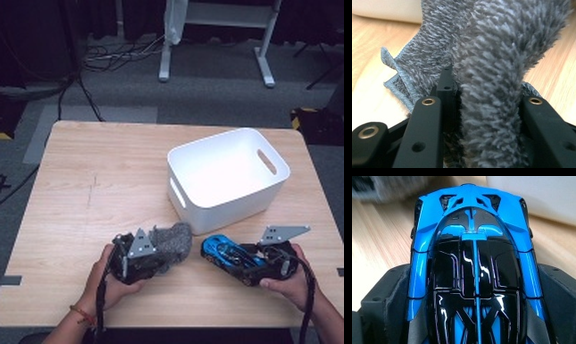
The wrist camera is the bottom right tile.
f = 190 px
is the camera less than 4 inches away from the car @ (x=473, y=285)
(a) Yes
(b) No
a
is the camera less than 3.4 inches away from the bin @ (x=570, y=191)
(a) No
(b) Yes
a
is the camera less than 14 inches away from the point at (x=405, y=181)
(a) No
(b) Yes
b
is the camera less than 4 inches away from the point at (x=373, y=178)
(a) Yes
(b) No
b
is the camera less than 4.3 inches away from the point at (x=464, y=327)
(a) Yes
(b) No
a
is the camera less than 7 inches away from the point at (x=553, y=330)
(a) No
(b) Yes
b
